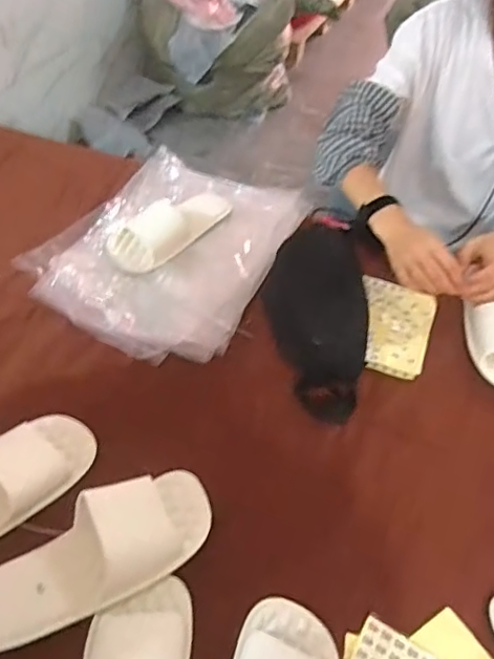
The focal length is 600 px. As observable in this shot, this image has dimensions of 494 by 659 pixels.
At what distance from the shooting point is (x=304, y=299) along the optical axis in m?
0.867

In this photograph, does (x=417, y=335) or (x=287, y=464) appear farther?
(x=417, y=335)

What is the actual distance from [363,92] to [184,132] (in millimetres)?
1827

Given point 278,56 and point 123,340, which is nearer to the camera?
point 123,340

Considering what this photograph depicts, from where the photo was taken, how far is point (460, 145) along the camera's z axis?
109.3 cm

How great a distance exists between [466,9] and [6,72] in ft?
5.281

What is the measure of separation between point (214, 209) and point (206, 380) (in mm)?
355

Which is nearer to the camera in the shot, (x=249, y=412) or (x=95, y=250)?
(x=249, y=412)

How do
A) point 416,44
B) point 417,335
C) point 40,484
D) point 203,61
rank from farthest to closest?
point 203,61
point 416,44
point 417,335
point 40,484

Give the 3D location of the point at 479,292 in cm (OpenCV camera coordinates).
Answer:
(33.9, -5.6, 89.3)

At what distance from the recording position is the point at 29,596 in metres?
0.613

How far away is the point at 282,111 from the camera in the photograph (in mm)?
2807

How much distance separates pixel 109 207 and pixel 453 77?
622 mm

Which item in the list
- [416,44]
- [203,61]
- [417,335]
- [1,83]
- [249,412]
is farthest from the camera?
[203,61]

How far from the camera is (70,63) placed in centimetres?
225.5

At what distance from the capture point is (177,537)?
63.7cm

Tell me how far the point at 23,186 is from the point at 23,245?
0.447 feet

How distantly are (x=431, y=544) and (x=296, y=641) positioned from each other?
197 mm

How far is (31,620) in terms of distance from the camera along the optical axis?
59.9 centimetres

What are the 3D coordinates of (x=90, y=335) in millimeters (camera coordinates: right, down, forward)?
(-222, 8, 843)

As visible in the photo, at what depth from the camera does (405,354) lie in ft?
2.810

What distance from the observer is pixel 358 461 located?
2.505ft

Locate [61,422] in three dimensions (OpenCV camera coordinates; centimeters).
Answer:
(-23.4, 11.6, 75.5)
